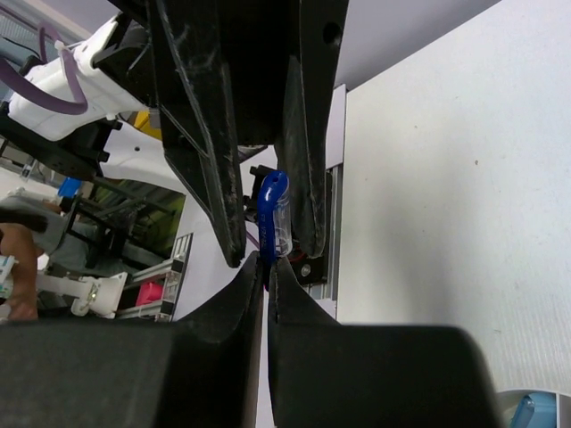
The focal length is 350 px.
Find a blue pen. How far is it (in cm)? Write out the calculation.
Location: (274, 216)
Edge pixels: (258, 221), (290, 219)
Apparent span = √((290 − 258)² + (221 − 219)²) = 32 px
Actual span ≈ 1.2 cm
Distance from the camera = focal length × actual span ÷ apparent span = 350 × 1.2 ÷ 32 = 13.1 cm
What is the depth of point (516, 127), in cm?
40.6
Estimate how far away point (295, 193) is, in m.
0.136
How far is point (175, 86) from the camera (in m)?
0.145
